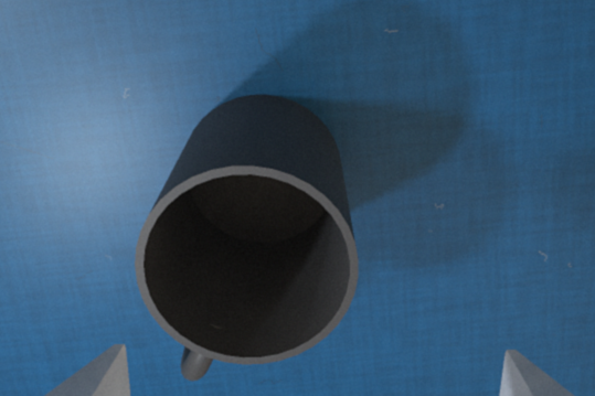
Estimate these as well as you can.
The point at column 209, row 327 is positioned to the gripper's left.
The camera depth at the mug is 344 millimeters.
The mug is positioned to the gripper's left.
The approach depth from the fingertips to the point at column 209, row 327 is about 95 millimeters.
The sideways correction needed to align the end effector with the point at column 146, row 110 is 81 millimeters to the left.
The point at column 146, row 110 lies ahead of the gripper tips, along the gripper axis, by 183 millimeters.
